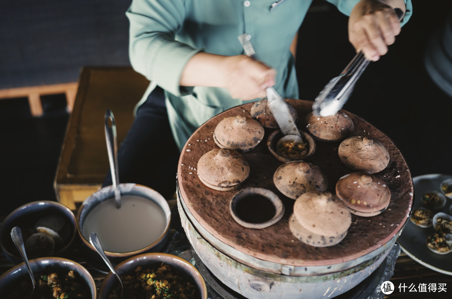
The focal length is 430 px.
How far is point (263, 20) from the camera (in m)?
0.951
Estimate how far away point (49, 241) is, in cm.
77.2
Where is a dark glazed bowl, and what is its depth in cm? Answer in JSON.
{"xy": [105, 197], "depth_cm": 84.8}
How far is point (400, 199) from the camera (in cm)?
68.6
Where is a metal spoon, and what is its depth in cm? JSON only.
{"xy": [112, 154], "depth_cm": 84.0}
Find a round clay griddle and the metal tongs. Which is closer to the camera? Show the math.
Round clay griddle: pixel (281, 231), depth ≈ 64.4 cm
Metal tongs: pixel (342, 85), depth ≈ 75.5 cm
Comparison: 64.4 < 75.5
Closer: round clay griddle
